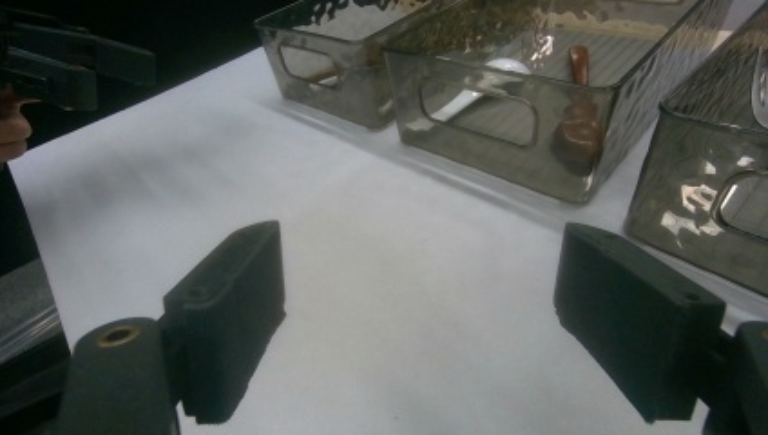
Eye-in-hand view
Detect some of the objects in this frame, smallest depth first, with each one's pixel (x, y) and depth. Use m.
clear gray plastic bin: [700, 198]; 0.172 m
clear gray plastic bin: [546, 96]; 0.202 m
brown wooden spoon: [578, 138]; 0.205 m
clear gray plastic bin: [325, 55]; 0.317 m
white plastic spoon: [464, 98]; 0.329 m

